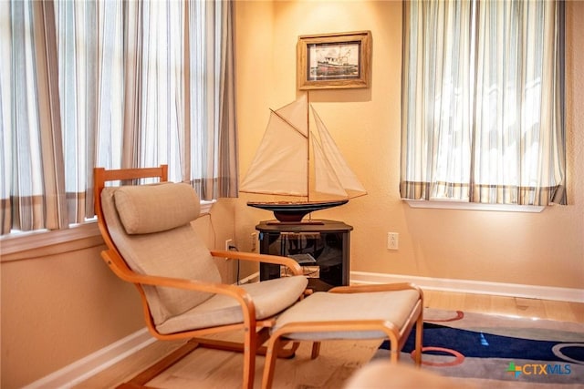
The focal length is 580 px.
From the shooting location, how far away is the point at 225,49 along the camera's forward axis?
3.74 meters

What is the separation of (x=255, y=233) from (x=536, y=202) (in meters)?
1.96

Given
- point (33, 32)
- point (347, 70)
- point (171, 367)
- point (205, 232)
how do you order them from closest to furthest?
1. point (33, 32)
2. point (171, 367)
3. point (205, 232)
4. point (347, 70)

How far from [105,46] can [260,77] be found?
181 centimetres

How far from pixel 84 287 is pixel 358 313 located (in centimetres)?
122

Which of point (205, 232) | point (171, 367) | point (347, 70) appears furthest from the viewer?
point (347, 70)

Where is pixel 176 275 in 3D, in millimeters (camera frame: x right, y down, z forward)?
(-524, 369, 2629)

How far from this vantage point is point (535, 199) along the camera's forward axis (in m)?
3.85

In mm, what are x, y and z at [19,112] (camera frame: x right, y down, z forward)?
(-1021, -308, 2172)

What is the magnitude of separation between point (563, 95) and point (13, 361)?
136 inches

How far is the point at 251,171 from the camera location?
374 centimetres

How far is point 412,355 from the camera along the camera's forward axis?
2.83 meters

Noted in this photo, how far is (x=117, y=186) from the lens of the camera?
2697mm

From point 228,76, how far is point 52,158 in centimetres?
169

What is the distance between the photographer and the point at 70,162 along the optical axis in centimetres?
245

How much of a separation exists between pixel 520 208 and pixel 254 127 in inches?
77.3

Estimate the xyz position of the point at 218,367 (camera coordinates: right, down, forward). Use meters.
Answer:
(-0.35, 0.83, 2.78)

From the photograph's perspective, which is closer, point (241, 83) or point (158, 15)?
point (158, 15)

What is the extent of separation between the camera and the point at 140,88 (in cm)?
286

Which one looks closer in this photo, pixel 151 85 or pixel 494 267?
pixel 151 85

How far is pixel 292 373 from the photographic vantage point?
106 inches

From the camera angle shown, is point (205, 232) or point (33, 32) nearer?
point (33, 32)

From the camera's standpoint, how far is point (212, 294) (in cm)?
281
